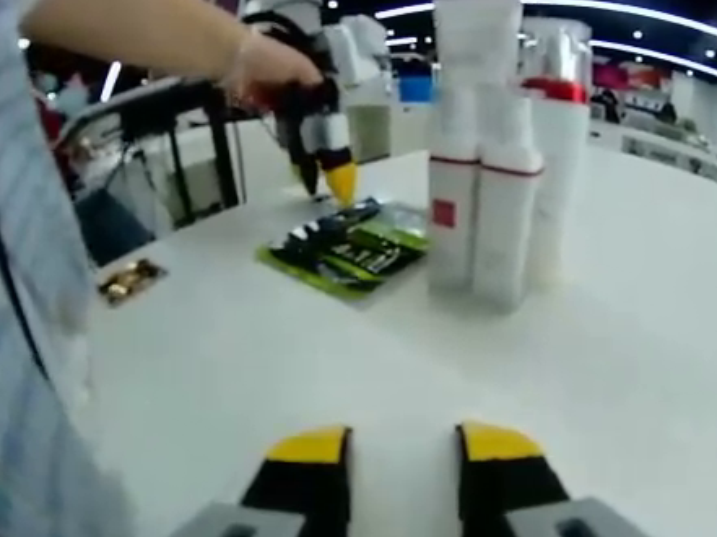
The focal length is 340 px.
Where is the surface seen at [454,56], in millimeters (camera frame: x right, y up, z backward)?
(55, 135, -178)

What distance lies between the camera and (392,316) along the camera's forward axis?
0.619 feet

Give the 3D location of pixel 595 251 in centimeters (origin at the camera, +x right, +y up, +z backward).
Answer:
(19.5, 1.6, -23.2)

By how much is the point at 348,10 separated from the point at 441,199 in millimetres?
5487

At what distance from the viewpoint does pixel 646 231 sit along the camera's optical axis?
25.9 centimetres

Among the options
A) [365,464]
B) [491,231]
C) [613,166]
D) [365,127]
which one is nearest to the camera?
[365,464]

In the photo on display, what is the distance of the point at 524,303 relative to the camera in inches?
7.29

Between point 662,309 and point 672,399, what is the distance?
8.4cm

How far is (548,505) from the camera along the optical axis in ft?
0.183

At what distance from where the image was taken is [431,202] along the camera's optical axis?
0.182 m

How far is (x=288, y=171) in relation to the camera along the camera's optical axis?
80.65 inches

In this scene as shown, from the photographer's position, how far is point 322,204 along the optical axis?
0.370 metres

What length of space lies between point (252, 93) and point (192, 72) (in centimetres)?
6.6

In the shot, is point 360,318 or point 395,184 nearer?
point 360,318

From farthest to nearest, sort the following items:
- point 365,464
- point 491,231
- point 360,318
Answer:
1. point 360,318
2. point 491,231
3. point 365,464

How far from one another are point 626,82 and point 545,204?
473.2cm

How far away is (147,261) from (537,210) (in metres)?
0.333

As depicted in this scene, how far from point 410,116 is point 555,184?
277.9cm

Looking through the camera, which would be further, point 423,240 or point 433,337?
point 423,240

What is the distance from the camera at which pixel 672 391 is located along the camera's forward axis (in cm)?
10.5

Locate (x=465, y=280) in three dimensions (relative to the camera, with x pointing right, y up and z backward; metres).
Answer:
(0.062, -0.007, -0.189)

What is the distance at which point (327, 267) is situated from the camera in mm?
238

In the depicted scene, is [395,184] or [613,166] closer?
[395,184]
